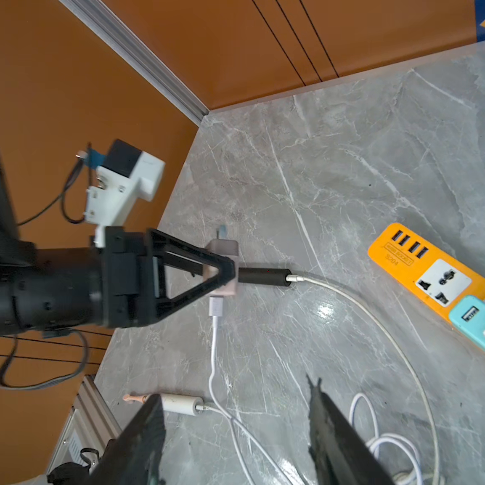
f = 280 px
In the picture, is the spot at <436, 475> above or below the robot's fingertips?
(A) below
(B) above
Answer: A
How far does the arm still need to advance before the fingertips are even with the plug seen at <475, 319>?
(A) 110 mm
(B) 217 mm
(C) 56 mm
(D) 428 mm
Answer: A
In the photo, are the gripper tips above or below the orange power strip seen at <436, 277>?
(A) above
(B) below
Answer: B
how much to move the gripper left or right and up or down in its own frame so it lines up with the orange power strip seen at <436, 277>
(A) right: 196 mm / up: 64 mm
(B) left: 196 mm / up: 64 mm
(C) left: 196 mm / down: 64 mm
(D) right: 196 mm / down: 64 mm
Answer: D
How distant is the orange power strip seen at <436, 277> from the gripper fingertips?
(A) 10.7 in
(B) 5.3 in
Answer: A
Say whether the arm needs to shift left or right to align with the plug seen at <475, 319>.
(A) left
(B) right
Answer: B
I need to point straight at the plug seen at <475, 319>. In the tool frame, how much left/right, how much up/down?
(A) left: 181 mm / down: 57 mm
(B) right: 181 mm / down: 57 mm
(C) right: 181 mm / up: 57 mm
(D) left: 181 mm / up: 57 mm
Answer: B
